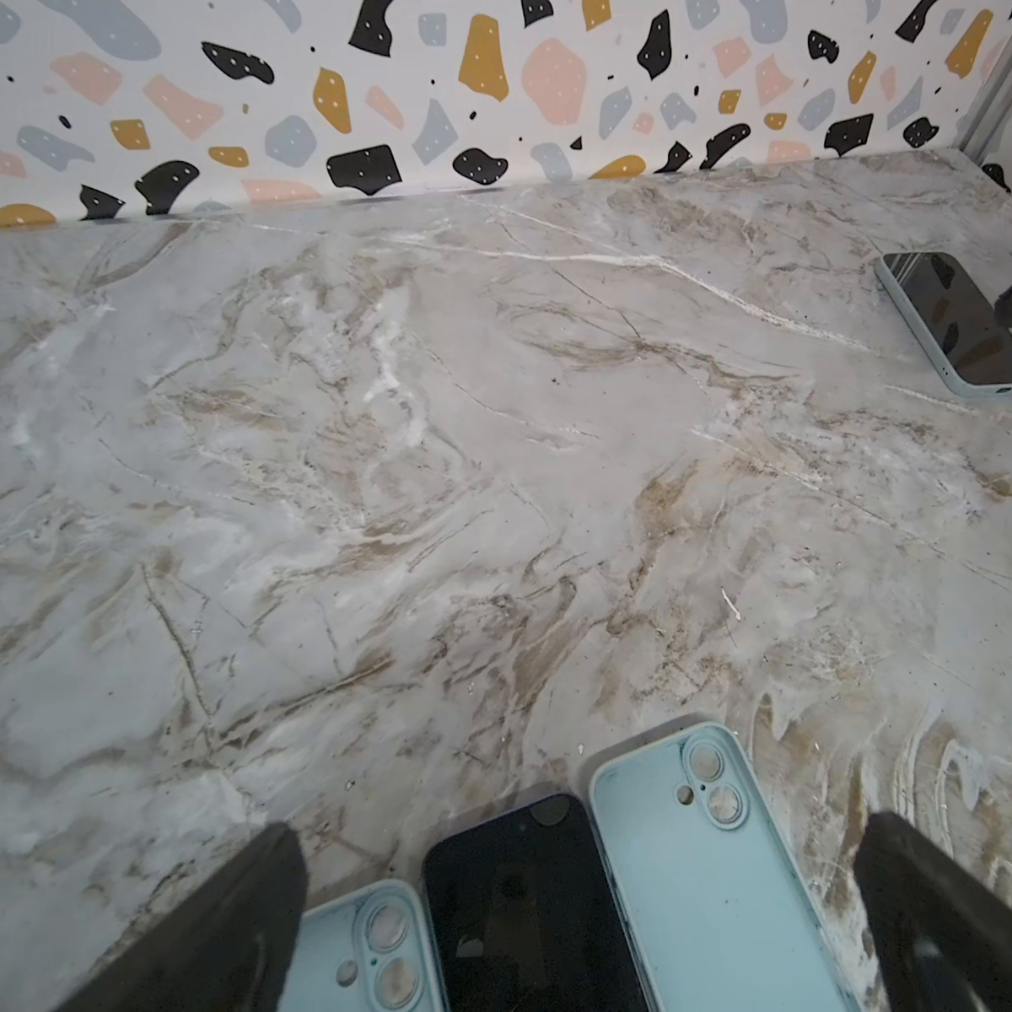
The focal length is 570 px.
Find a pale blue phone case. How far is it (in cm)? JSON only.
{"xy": [727, 933], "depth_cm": 23.4}
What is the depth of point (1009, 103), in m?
0.62
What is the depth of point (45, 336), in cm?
36.2
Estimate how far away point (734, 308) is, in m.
0.44
